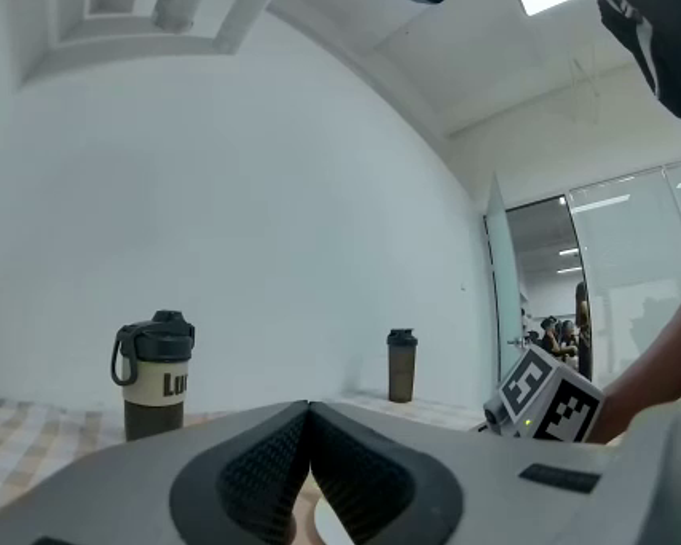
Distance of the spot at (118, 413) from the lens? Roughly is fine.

31 cm

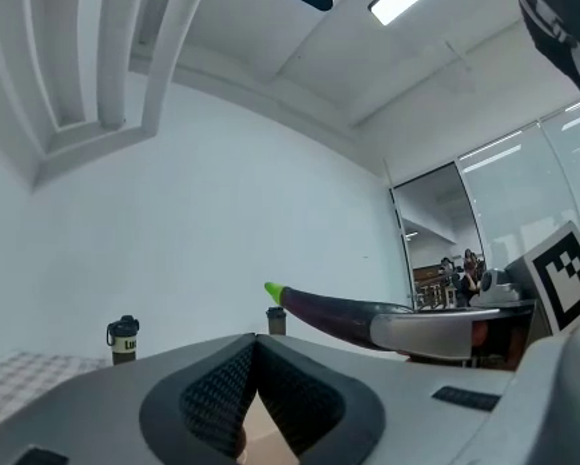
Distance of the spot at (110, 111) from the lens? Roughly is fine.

66 cm

